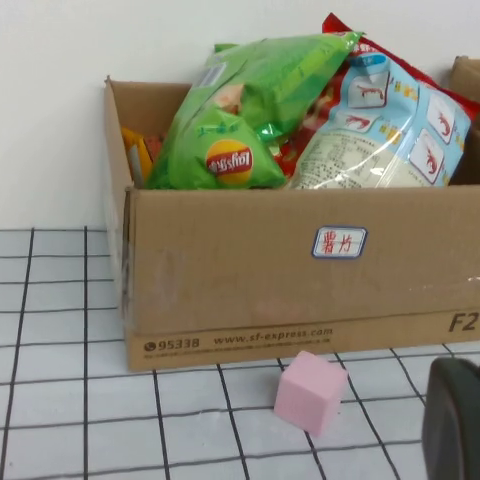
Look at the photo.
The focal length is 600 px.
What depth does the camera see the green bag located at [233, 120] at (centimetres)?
39.5
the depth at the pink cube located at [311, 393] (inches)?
15.6
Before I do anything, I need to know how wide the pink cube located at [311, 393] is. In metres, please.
0.043
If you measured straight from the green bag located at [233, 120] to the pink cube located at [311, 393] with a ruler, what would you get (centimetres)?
18.6
